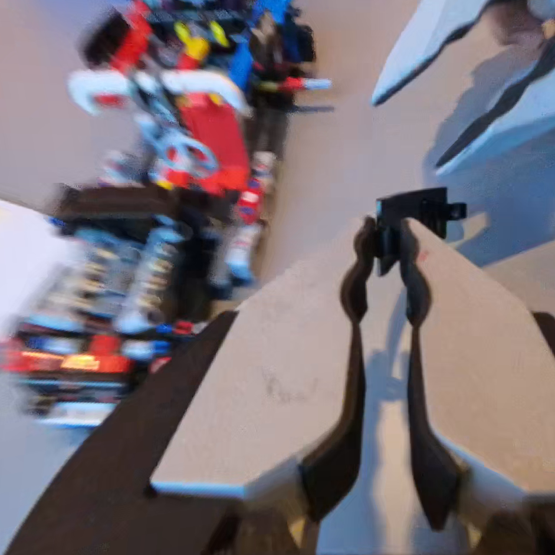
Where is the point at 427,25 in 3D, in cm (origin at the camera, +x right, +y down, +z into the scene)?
(5.3, -8.8, 15.5)

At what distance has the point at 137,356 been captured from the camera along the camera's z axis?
0.201 meters

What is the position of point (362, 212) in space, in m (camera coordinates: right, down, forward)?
(0.046, -0.034, 0.241)

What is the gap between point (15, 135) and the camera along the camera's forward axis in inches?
13.28

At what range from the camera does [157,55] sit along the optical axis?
286 millimetres

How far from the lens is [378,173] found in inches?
9.93

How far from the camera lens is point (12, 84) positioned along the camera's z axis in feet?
1.205

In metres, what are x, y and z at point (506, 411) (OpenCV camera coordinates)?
(0.036, 0.021, 0.069)

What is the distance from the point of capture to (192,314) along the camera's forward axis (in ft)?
0.710

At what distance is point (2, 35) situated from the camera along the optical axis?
405 millimetres

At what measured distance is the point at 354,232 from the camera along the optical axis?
0.393 feet

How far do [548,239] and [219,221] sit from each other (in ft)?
0.524

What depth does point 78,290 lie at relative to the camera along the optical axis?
0.711 feet
